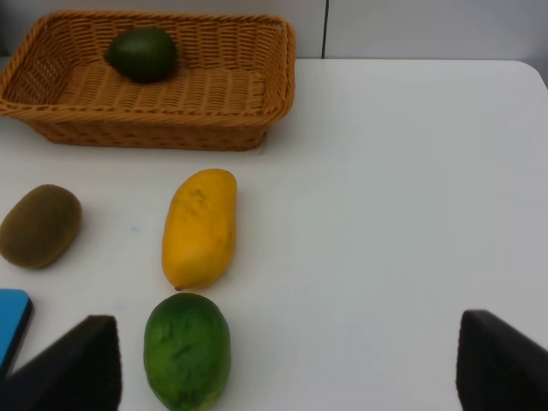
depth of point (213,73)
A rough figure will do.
61 cm.
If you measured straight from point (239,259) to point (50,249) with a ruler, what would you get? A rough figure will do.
16 cm.
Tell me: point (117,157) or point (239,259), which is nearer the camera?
Point (239,259).
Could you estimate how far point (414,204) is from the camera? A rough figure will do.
49 cm.
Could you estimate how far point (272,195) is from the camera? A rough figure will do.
49 cm.
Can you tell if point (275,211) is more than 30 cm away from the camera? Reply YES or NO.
YES.
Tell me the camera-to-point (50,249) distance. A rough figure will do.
43 cm.
